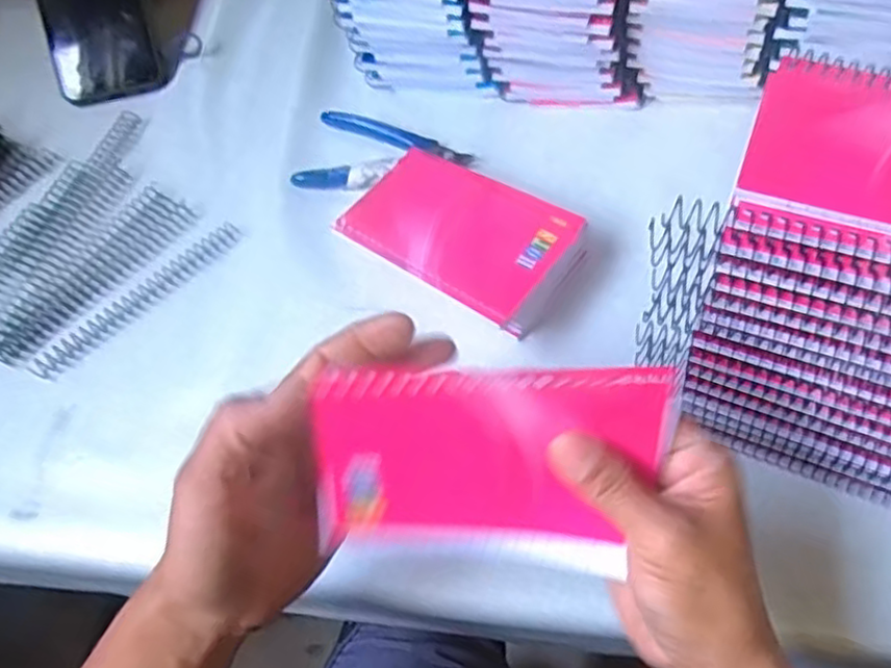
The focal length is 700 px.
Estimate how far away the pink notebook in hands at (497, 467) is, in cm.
27.2
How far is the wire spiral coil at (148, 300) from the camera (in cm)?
46.3
